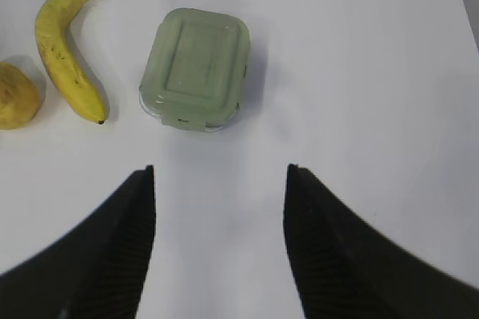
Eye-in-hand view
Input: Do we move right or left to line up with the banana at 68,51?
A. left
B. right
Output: A.
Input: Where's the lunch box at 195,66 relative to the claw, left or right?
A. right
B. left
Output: B.
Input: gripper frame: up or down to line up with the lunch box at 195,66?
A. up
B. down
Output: B.
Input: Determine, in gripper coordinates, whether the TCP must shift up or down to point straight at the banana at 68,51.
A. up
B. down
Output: B.
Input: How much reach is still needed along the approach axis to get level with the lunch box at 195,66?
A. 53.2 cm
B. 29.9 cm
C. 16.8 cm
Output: B.
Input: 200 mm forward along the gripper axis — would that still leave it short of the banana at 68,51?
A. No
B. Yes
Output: B.
